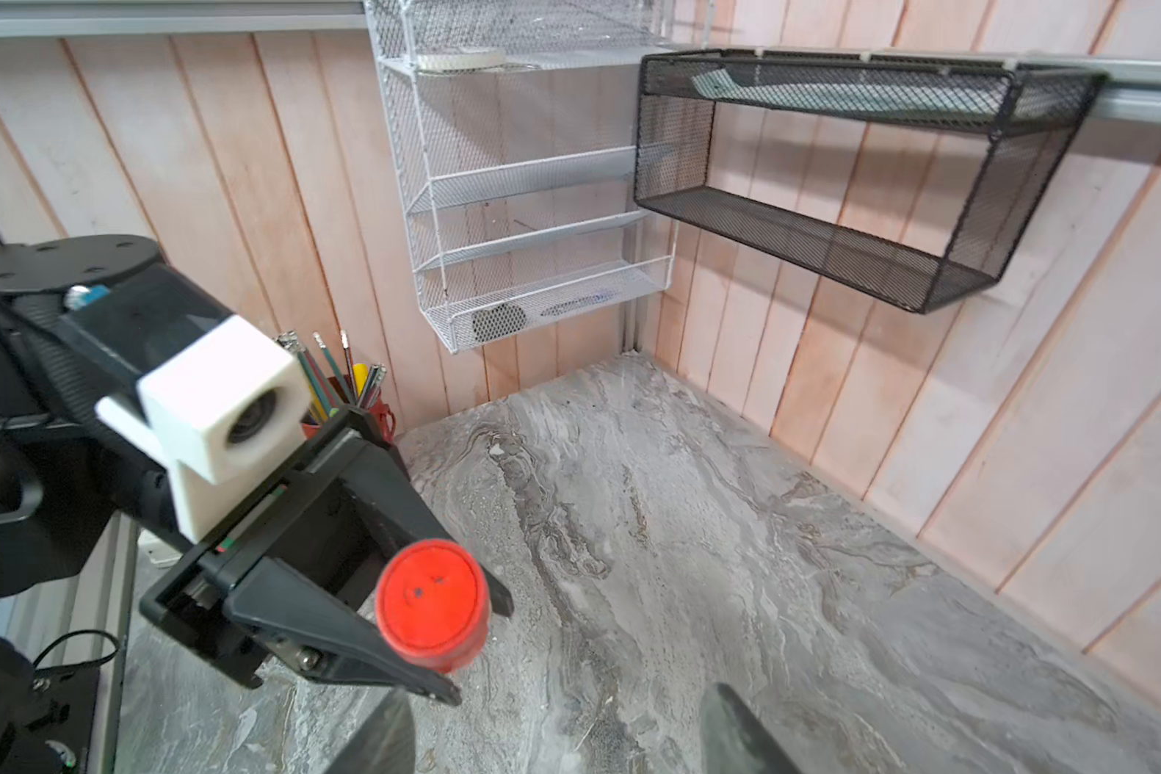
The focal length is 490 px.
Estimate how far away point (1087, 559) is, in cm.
42.1
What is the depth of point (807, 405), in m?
0.621
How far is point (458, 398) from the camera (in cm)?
77.9
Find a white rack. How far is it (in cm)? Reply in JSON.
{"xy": [554, 59], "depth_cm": 49.3}
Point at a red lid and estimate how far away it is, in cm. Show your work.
Location: (432, 589)
Opposite edges: (376, 599), (487, 608)
Size in the image = √((487 - 376)² + (608 - 599)²) = 111 px
Real size ≈ 3.3 cm
Distance from the camera = focal length · real size / size in the image = 490 · 3.3 / 111 = 14.6 cm
